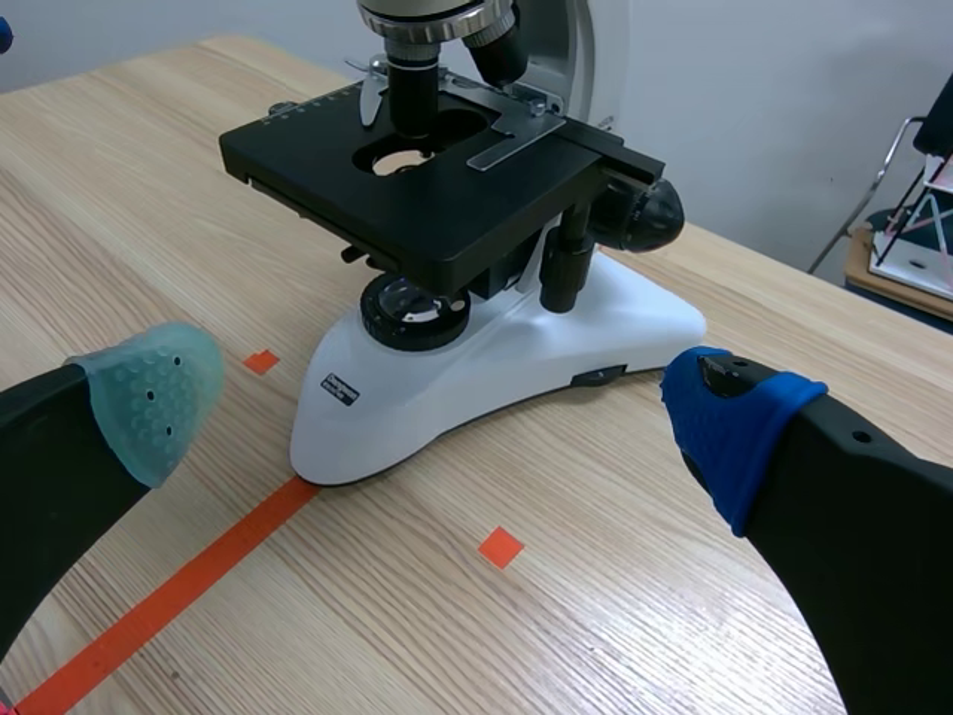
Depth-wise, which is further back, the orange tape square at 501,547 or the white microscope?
the orange tape square
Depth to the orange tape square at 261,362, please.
41.4 centimetres
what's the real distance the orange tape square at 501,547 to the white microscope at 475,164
20.9 centimetres
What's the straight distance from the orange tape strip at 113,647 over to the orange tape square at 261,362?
19.3 centimetres
